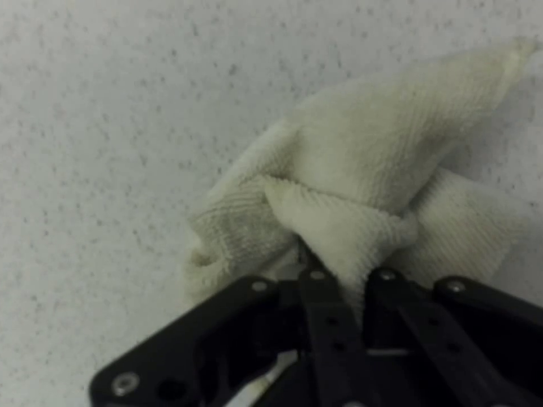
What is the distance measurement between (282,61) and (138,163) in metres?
0.072

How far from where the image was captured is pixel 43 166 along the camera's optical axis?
0.560 ft

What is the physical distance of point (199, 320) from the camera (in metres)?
0.104

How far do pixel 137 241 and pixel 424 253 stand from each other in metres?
0.118

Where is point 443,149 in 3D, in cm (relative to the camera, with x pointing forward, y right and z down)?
(15.0, 6.0, -1.9)

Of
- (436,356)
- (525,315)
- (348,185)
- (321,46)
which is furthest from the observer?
(321,46)

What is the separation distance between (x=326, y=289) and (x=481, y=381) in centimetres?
4.9

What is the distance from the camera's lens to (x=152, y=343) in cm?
9.5

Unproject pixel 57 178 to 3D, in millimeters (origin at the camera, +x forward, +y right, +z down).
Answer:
(172, -91, -11)

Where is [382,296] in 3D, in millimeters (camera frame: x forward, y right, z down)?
(119, 31, 26)

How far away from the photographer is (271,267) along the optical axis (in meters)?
0.161

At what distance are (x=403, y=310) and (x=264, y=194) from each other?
0.066 m

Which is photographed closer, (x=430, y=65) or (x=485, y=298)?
(x=485, y=298)

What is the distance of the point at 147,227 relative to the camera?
0.588 ft

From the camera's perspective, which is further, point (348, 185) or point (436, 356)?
point (348, 185)

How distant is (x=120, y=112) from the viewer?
16.7 cm

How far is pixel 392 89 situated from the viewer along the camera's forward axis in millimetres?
144

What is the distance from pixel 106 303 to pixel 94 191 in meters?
0.053

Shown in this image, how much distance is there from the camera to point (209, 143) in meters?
0.172

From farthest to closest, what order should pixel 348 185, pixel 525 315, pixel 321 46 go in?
pixel 321 46 → pixel 348 185 → pixel 525 315

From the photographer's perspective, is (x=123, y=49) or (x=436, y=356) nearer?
(x=436, y=356)

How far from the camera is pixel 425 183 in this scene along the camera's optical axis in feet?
0.515

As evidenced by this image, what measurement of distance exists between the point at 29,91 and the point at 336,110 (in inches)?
4.82
